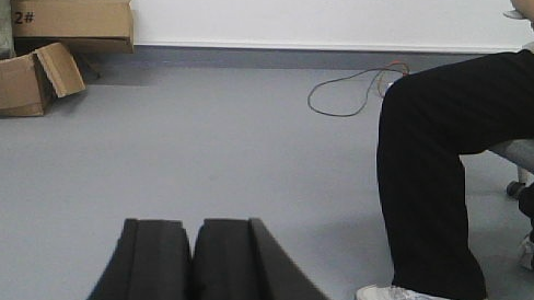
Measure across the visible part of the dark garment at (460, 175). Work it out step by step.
True size ≈ 51.5 cm
Endpoints: (460, 62), (460, 298)
Size in the image = 298 - 62 = 236 px
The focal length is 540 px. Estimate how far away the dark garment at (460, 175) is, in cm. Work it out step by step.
Distance from the camera = focal length * true size / size in the image = 540 * 51.5 / 236 = 117.8 cm
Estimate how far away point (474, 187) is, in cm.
175.5
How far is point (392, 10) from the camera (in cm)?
245.6
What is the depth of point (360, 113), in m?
2.211
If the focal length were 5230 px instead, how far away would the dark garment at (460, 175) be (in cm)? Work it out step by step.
Distance from the camera = focal length * true size / size in the image = 5230 * 51.5 / 236 = 1141.3 cm
